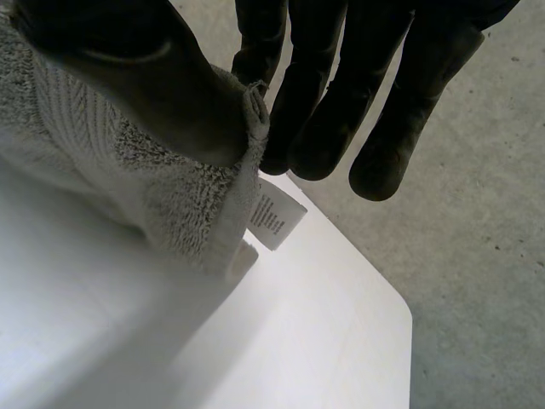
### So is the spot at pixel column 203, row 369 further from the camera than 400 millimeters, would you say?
No

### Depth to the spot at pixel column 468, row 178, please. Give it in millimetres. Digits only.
627

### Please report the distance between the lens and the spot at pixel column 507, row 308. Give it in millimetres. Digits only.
650

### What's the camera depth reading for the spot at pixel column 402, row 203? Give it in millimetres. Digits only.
685

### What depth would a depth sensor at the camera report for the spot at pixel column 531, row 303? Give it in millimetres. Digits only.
630

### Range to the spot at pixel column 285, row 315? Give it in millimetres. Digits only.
424

